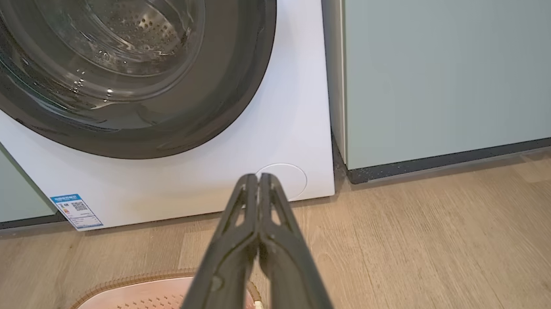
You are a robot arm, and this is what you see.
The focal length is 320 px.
The camera is separated from the spot at (303,71) by 51.3 centimetres.
The camera is separated from the spot at (395,145) by 65.3 centimetres.
The distance from the camera to the spot at (125,138) is 53.7 centimetres.
